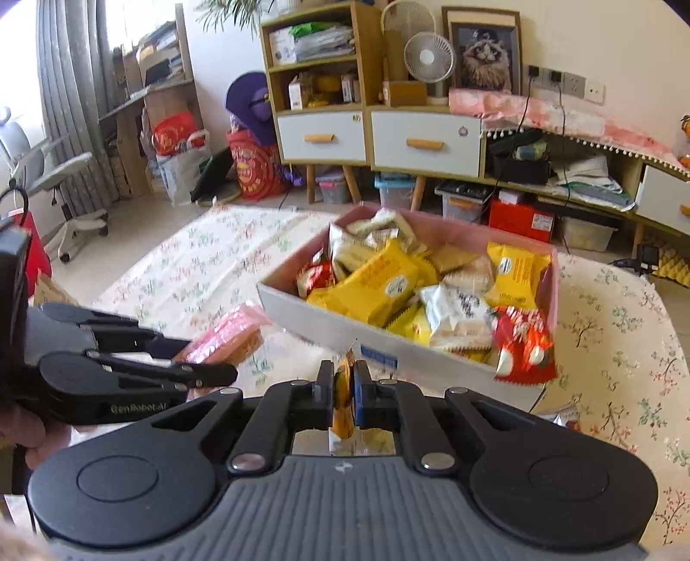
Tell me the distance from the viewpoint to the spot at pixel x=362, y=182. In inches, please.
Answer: 47.7 in
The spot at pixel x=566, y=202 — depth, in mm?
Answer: 806 mm
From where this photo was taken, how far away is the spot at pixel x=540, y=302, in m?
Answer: 0.269 m
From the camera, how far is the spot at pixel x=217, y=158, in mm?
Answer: 1358 mm
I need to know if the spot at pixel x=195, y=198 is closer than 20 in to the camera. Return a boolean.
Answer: false
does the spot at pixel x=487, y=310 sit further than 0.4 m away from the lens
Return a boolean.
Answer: false
